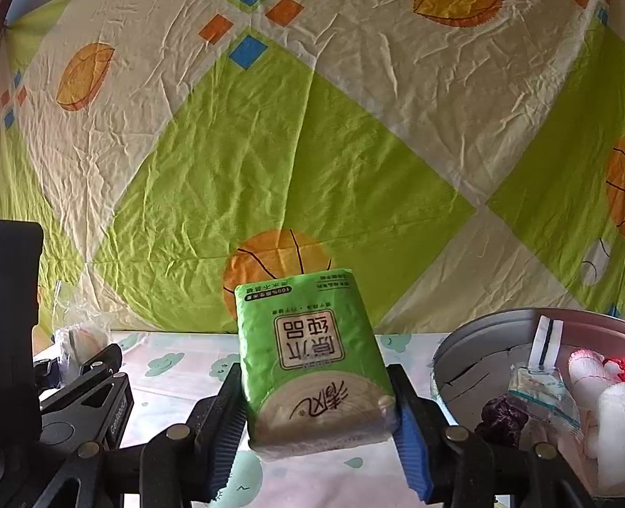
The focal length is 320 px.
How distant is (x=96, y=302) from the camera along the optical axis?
43.9 centimetres

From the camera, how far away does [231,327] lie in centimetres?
42.3

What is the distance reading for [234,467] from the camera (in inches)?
7.72

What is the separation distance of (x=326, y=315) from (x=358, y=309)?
0.040 ft

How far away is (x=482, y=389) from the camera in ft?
0.83

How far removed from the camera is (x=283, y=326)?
0.355 feet

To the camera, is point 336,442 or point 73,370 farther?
point 73,370

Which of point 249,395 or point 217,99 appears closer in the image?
point 249,395

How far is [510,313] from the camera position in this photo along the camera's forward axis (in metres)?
0.28

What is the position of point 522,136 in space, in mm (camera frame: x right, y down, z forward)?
(248, -149, 302)

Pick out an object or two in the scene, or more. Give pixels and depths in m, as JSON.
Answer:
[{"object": "round cookie tin", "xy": [471, 341], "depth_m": 0.273}, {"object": "small packet", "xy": [543, 388], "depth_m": 0.156}]

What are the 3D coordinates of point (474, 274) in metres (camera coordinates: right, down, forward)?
(0.209, 0.023, 0.372)

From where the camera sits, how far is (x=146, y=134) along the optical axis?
1.183 ft

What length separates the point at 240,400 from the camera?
0.09m

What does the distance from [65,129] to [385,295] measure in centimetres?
56.7

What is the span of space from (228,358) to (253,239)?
0.511 feet

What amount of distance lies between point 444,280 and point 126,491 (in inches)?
15.37
